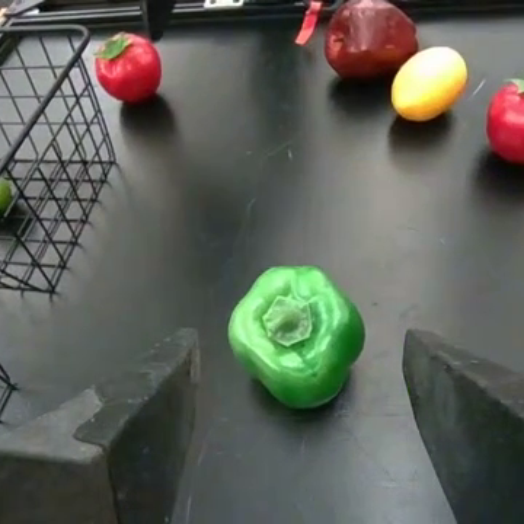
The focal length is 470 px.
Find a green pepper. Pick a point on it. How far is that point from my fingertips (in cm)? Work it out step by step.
Where the fingertips would meet: at (304, 348), depth ≈ 11.0 cm
Green pepper: at (296, 334), depth ≈ 26.2 cm
Forward = object depth − fingertip depth = 26.2 − 11.0 = 15.2 cm
Right of the fingertips ≈ 1.0 cm
Down from the fingertips ≈ 1.8 cm
Distance = √(forward² + right² + down²) = √(15.2² + 1.0² + 1.8²) = 15.3 cm
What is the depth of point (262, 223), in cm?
40.5
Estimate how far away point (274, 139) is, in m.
0.462
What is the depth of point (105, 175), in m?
0.465
